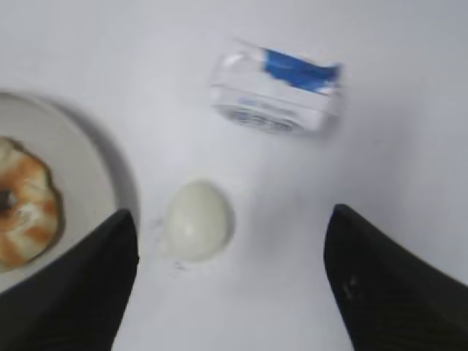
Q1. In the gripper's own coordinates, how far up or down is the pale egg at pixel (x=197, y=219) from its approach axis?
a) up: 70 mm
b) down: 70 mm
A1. b

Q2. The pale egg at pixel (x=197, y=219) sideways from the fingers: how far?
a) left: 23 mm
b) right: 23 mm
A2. a

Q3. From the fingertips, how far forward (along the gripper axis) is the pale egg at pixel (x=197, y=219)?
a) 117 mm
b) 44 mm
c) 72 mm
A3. a

